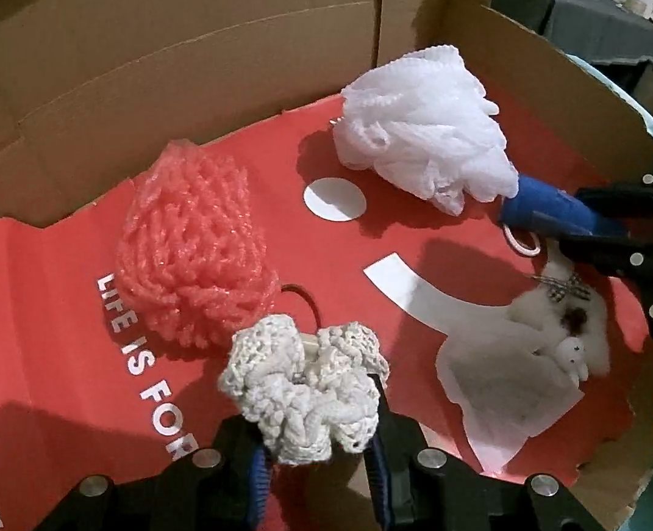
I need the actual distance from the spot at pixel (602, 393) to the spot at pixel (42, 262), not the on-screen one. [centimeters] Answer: 28.7 centimetres
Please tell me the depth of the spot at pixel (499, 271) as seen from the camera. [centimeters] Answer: 17.2 centimetres
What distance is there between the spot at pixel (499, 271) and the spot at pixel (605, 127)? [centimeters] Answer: 12.0 centimetres
